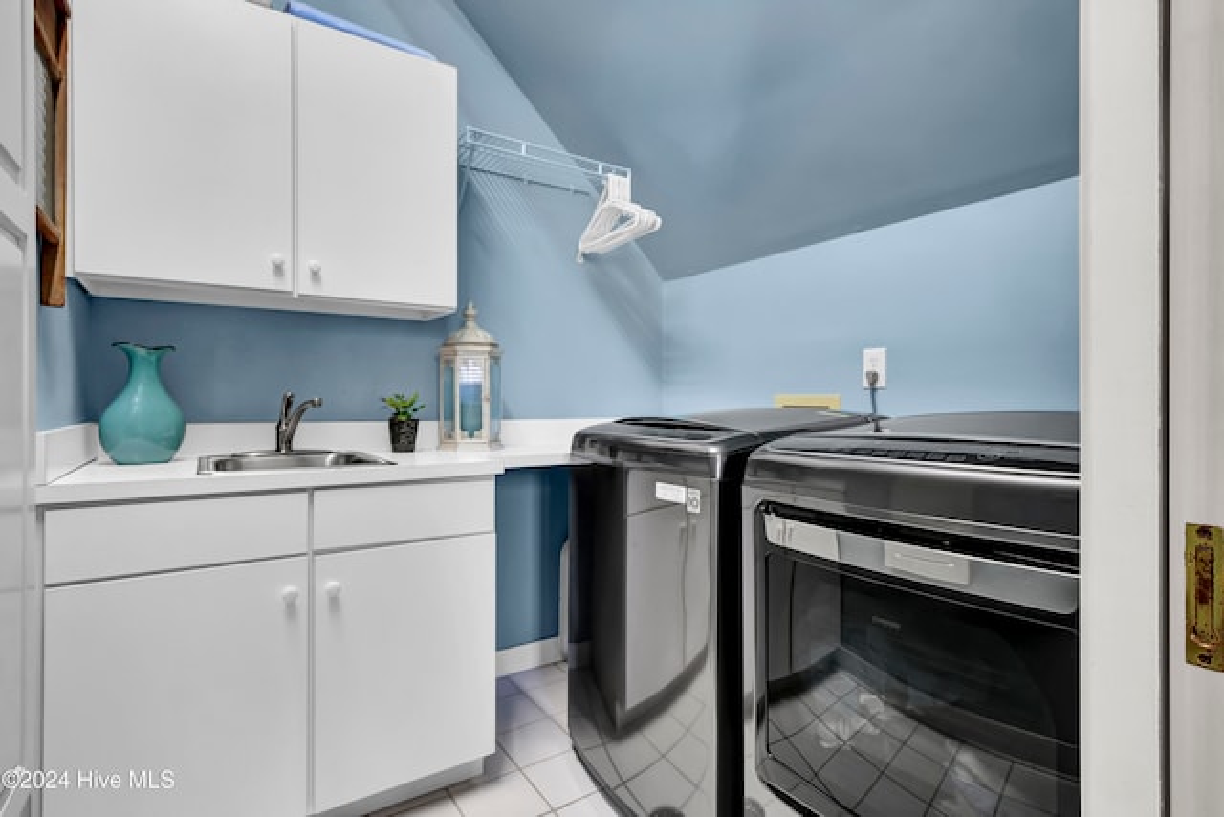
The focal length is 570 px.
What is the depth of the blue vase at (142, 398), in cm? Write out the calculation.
Edge pixels: (142, 345), (142, 464)
Physical size ≈ 31.1 cm
Apparent size = 464 - 345 = 119 px
Distance = focal length × physical size / apparent size = 570 × 31.1 / 119 = 149.0 cm
